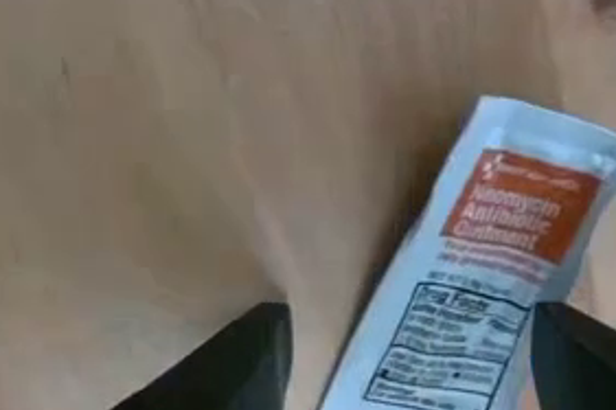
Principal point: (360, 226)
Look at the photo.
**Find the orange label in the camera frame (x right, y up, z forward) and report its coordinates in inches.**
(1.0, 0.1, 4.1)

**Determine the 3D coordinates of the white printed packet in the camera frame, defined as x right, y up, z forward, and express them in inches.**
(0.5, -0.9, 4.4)

